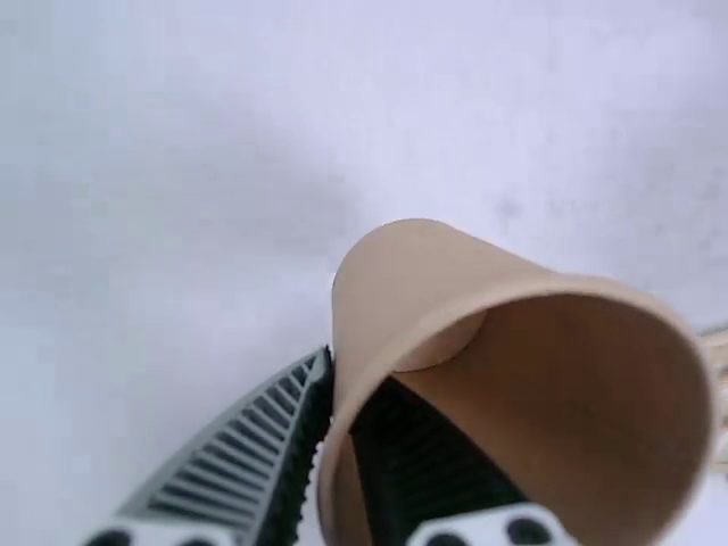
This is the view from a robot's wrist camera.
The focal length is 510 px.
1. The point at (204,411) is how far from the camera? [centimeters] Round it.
27 cm.
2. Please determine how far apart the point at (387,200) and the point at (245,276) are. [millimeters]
79 mm.
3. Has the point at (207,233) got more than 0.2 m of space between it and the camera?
Yes.
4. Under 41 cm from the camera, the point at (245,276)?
Yes.
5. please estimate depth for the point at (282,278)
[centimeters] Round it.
25 cm.
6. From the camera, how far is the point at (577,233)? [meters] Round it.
0.22 m.
